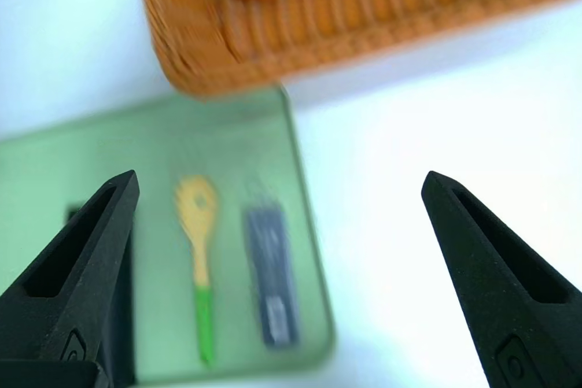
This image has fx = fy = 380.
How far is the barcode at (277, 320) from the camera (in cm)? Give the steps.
Real size: about 4.1 cm
Edge pixels: (274, 297), (281, 343)
Apparent size = sqrt((281 - 274)^2 + (343 - 297)^2) = 47 px
Distance = focal length * real size / apparent size = 380 * 4.1 / 47 = 33.1 cm
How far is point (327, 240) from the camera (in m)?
0.333
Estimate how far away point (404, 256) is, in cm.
32.1
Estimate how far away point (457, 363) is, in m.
0.315
